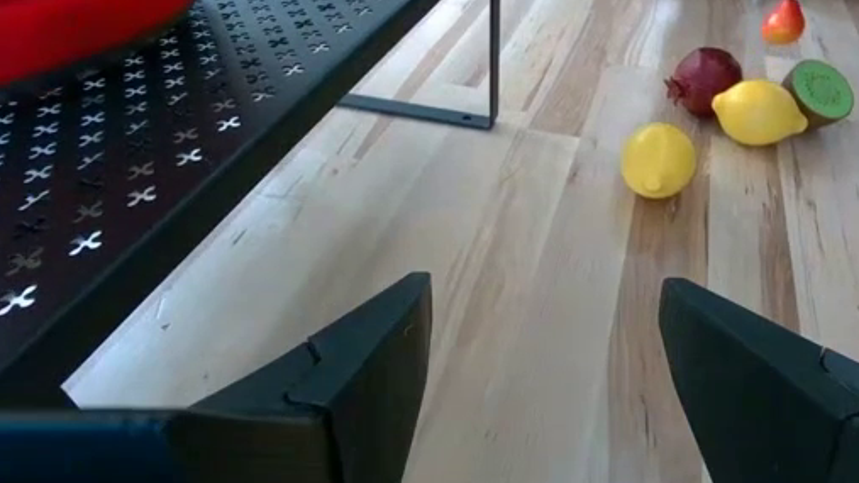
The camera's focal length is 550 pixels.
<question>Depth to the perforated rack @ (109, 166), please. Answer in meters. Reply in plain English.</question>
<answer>The perforated rack @ (109, 166) appears at a camera distance of 0.137 metres.</answer>
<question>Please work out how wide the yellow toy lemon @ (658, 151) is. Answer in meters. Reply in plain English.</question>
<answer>The width of the yellow toy lemon @ (658, 151) is 0.042 metres.</answer>
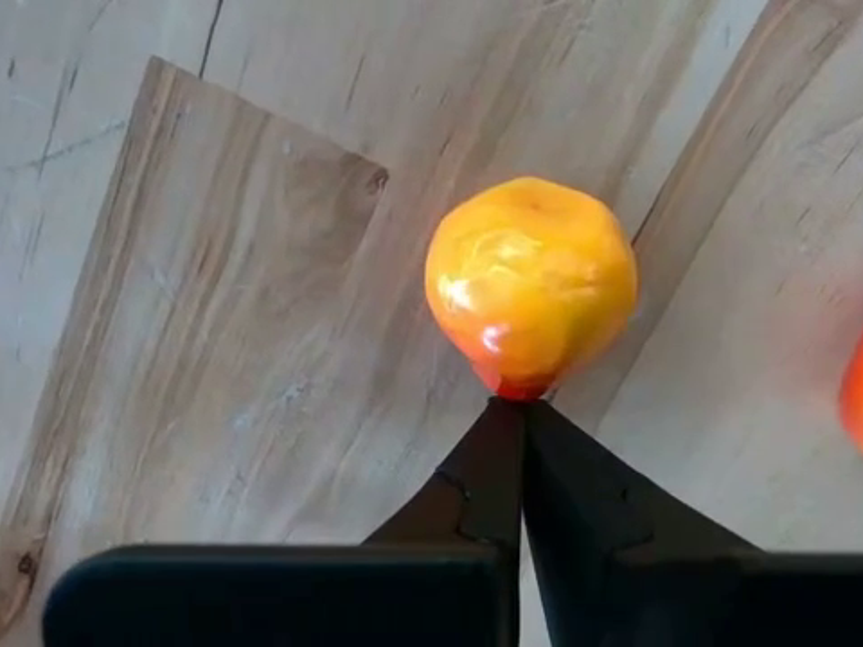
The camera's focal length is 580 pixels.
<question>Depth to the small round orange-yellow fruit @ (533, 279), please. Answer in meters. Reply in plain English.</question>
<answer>The small round orange-yellow fruit @ (533, 279) appears at a camera distance of 0.086 metres.</answer>
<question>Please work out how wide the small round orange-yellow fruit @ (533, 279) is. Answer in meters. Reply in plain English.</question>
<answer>The width of the small round orange-yellow fruit @ (533, 279) is 0.032 metres.</answer>
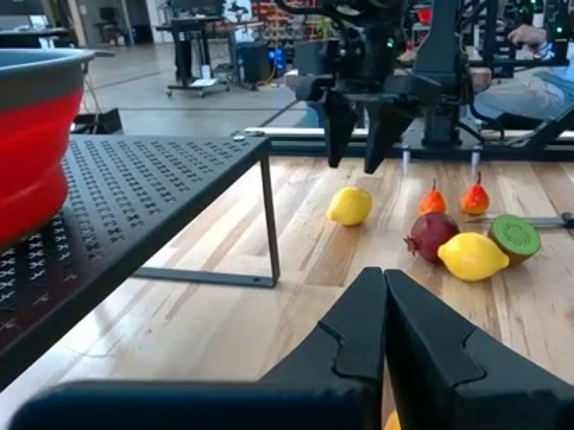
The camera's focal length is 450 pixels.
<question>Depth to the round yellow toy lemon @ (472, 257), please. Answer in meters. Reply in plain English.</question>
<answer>The round yellow toy lemon @ (472, 257) appears at a camera distance of 0.400 metres.</answer>
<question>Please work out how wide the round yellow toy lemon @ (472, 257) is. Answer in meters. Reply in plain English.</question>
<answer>The width of the round yellow toy lemon @ (472, 257) is 0.046 metres.</answer>
